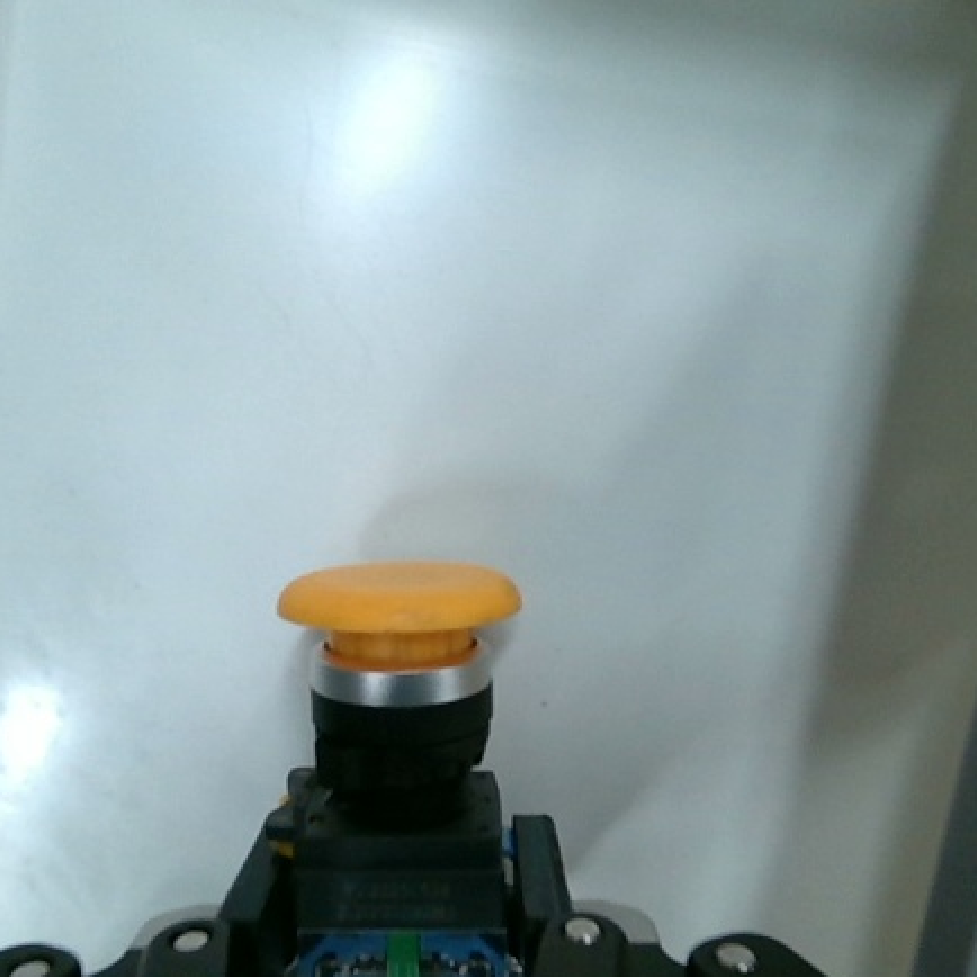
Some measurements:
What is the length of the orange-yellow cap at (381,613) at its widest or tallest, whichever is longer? About 3.9 cm
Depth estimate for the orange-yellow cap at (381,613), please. About 13.9 cm
